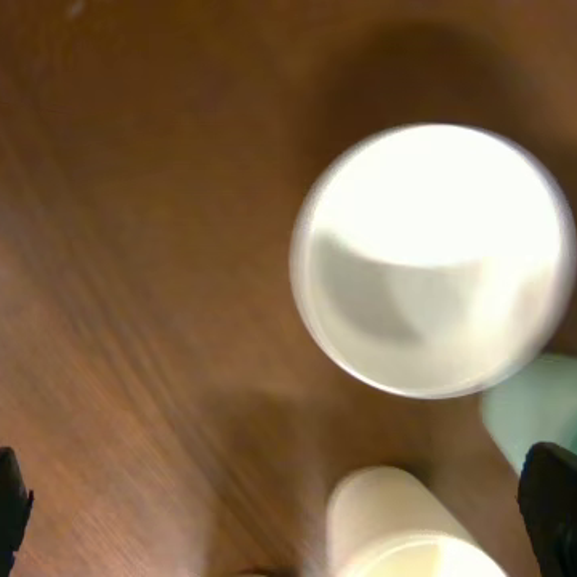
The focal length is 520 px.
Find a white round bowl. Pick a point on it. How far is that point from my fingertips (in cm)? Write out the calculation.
Where the fingertips would meet: at (274, 473), depth: about 9.5 cm
White round bowl: at (433, 255), depth: about 27.5 cm
Forward = object depth - fingertip depth = 27.5 - 9.5 = 18.0 cm
Right of the fingertips: about 8.2 cm
Down from the fingertips: about -5.2 cm
Total distance = sqrt(forward^2 + right^2 + down^2) = sqrt(18.0^2 + 8.2^2 + (-5.2)^2) = 20.5 cm
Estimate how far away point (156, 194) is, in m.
0.269
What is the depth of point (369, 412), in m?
0.287
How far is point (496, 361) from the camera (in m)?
0.253
